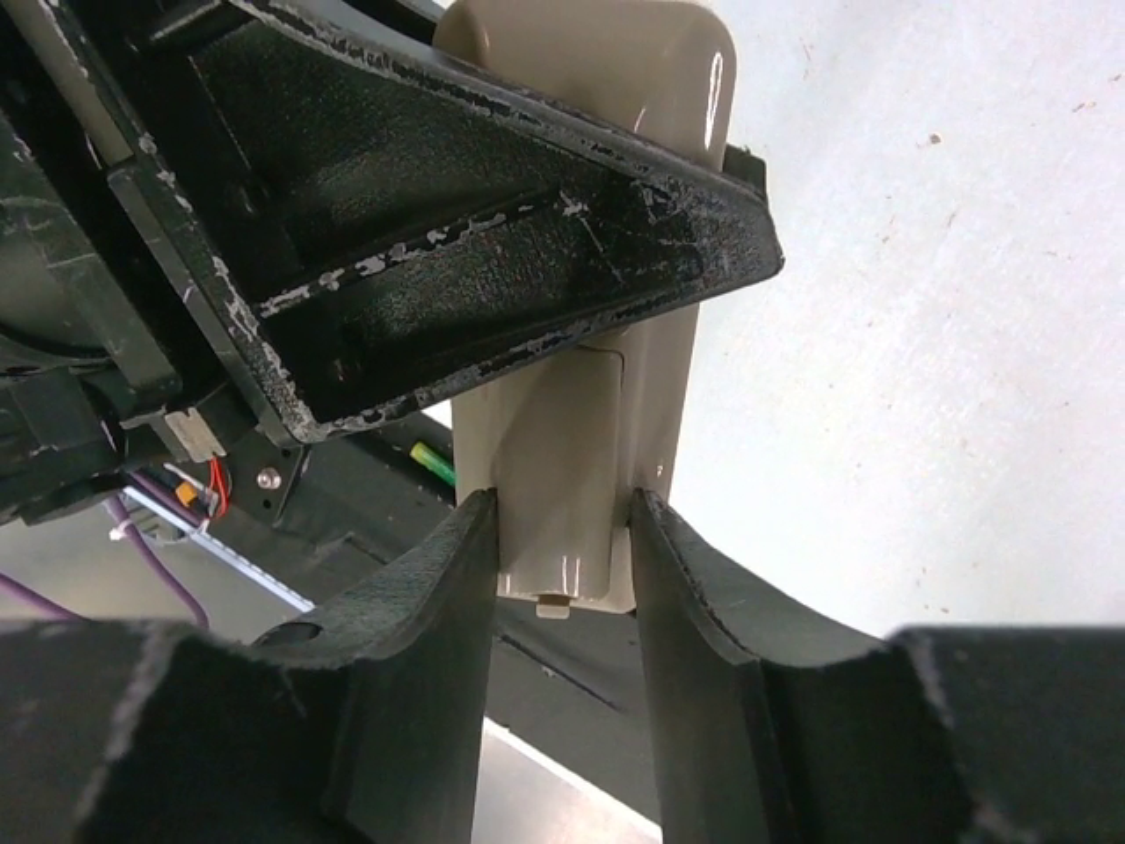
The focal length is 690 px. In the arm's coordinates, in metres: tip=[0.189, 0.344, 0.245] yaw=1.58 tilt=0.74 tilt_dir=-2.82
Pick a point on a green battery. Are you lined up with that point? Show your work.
Green battery: pixel (424, 456)
Spot straight below the gripper: (564, 504)
Error right in the picture ≈ -0.159 m
Error up in the picture ≈ -0.053 m, ignoring height (the point only appears above the landing spot because of the viewpoint)
Picture right, in the arm's axes = (cos(yaw), sin(yaw)) = (cos(1.58), sin(1.58)) = (-0.009, 1.000)
Picture up, in the arm's axes = (-sin(yaw), cos(yaw)) = (-1.000, -0.009)
Move = error right * picture right + error up * picture up = -0.159 * (-0.009, 1.000) + (-0.053) * (-1.000, -0.009) = (0.054, -0.159) m
Target = tip + move = (0.189, 0.344) + (0.054, -0.159) = (0.243, 0.185) m
Length of the move = sqrt(0.054^2 + (-0.159)^2) = 0.168 m
Lined up (within 0.02 m)? 0.168 >= 0.02, so no
